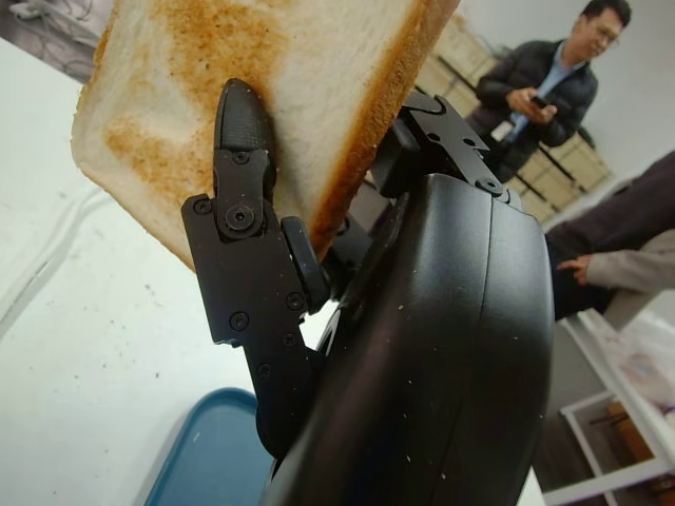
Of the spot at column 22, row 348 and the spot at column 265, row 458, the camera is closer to the spot at column 22, row 348.
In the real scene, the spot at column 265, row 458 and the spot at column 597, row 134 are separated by 3314 mm, point to point.
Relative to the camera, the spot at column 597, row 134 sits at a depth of 2478 mm.
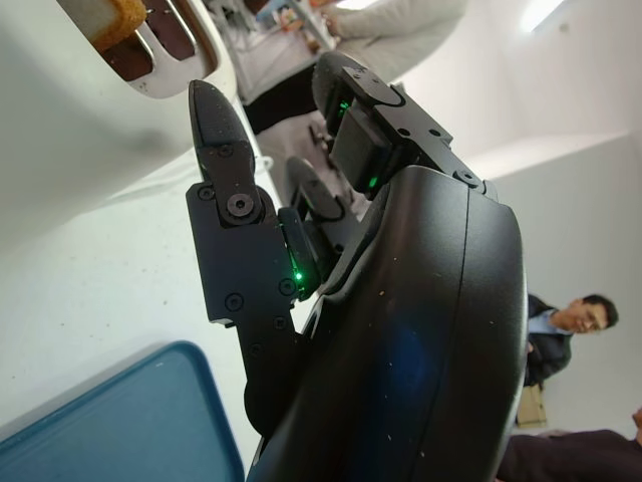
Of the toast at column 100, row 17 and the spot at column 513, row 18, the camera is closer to the toast at column 100, row 17.
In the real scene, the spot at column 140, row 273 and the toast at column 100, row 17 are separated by 208 mm, point to point.
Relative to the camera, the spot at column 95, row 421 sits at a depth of 196 mm.
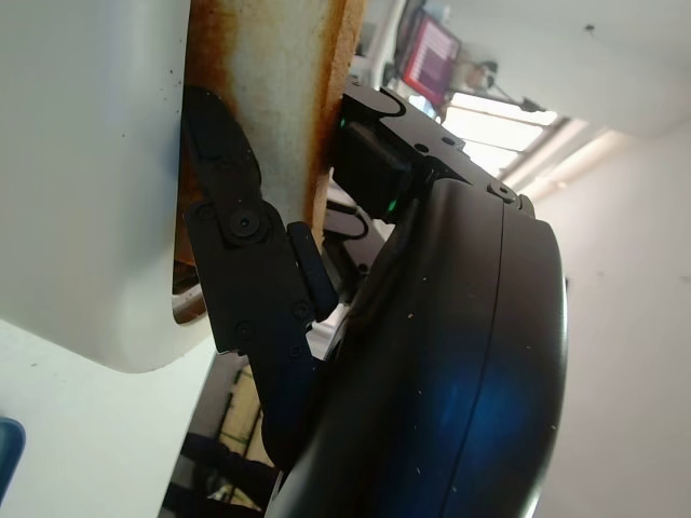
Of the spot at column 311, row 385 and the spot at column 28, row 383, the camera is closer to the spot at column 311, row 385.
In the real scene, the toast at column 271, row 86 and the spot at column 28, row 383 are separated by 296 mm, point to point.
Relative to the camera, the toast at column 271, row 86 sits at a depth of 86 mm.
